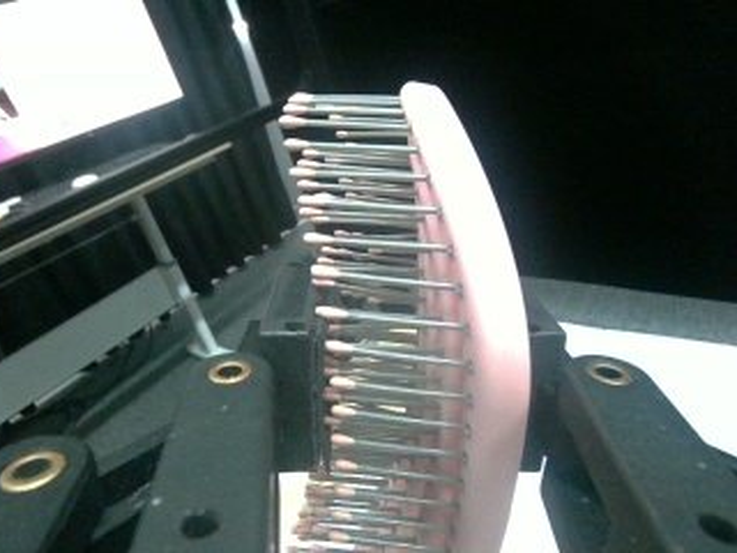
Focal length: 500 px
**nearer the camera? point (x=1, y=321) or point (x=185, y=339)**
Point (x=1, y=321)

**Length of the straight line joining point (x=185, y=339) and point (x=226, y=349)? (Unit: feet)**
Approximately 0.8 feet

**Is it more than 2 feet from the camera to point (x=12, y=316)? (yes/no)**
Yes

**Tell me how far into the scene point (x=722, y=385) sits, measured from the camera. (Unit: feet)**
Approximately 1.2 feet

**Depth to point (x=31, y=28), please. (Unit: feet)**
Approximately 4.1 feet

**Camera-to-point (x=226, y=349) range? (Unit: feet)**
Approximately 6.2 feet

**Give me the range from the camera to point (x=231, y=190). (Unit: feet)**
Approximately 7.7 feet

